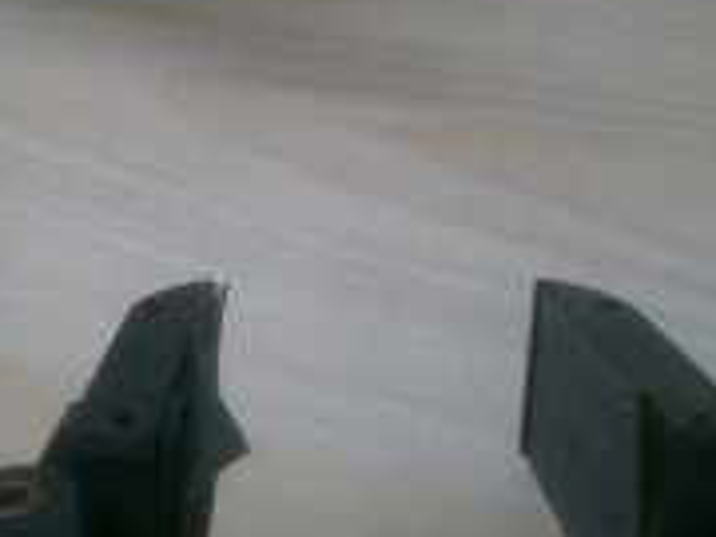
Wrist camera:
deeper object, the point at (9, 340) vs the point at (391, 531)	the point at (9, 340)
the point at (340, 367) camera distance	15.2 centimeters
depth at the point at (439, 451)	14.4 centimeters
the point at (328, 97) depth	17.5 centimeters
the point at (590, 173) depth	15.8 centimeters
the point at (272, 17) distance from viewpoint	18.5 centimeters
